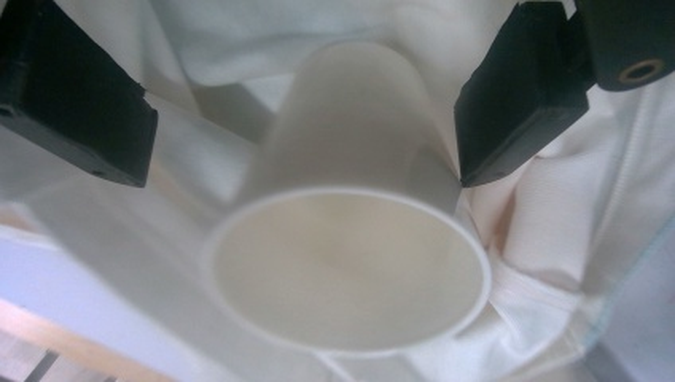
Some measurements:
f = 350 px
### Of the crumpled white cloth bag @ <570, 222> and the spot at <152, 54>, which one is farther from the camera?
spot at <152, 54>

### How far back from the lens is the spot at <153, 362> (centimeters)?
32.1

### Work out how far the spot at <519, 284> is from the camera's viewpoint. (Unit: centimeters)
12.1

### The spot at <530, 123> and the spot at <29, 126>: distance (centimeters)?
9.2

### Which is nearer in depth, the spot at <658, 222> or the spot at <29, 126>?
spot at <29, 126>

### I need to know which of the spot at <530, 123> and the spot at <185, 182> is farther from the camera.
spot at <185, 182>

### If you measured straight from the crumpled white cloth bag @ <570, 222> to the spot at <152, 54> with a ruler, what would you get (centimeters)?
17.4

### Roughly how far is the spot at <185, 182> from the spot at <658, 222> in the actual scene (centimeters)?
17.9

